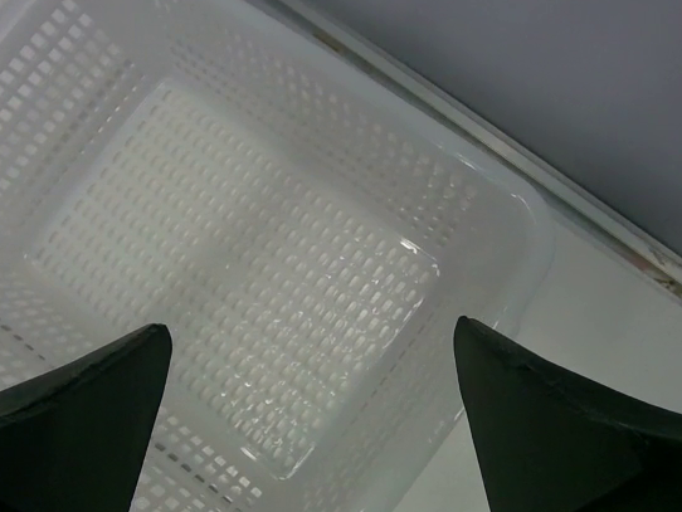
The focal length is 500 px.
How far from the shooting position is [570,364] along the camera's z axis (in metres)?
0.329

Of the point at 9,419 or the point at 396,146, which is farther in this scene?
the point at 396,146

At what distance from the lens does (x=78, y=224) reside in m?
0.376

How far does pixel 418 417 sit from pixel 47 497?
182 millimetres

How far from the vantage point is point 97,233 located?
37.3 centimetres

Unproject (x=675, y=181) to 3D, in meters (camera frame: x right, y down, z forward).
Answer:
(0.210, -0.047, 0.316)

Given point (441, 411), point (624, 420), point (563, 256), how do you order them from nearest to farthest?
point (624, 420), point (441, 411), point (563, 256)

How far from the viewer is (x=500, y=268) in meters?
0.259

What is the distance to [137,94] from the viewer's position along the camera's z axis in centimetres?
38.6

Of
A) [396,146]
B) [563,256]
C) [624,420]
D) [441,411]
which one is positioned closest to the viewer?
[624,420]

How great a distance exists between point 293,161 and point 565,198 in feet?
0.650

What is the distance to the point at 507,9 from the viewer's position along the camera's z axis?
30.1 centimetres

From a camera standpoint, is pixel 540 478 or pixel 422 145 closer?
pixel 540 478

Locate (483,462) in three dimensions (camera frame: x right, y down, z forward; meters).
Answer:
(0.036, 0.052, 0.125)

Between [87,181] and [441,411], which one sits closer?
[441,411]

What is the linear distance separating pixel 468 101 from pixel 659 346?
0.220 m

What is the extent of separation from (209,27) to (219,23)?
0.014 m

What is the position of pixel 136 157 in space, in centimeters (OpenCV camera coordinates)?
(-16.0, -7.7, 38.5)

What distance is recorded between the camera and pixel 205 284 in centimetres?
35.8

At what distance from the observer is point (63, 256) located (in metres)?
0.372

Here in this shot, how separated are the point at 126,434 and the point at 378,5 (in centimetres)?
36.8

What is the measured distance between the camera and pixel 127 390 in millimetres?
116

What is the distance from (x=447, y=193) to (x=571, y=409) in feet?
0.695
